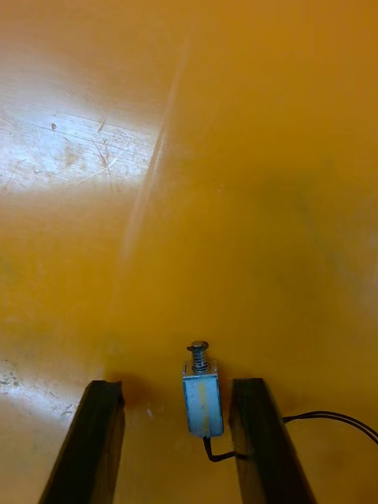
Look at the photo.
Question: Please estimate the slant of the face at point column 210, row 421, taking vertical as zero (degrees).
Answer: ~88 degrees

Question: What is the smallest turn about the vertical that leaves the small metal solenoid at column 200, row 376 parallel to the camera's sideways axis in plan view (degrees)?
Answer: ~84 degrees

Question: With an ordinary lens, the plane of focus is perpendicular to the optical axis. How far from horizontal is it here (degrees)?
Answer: ~8 degrees

